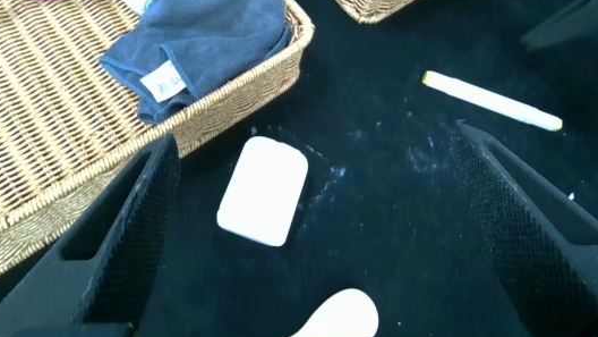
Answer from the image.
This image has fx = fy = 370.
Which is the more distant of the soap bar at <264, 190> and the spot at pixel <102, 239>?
The soap bar at <264, 190>
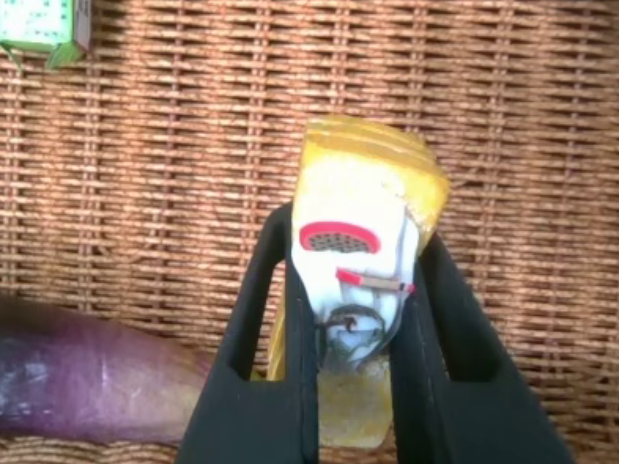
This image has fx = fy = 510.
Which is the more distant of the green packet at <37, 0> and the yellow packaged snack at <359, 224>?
The green packet
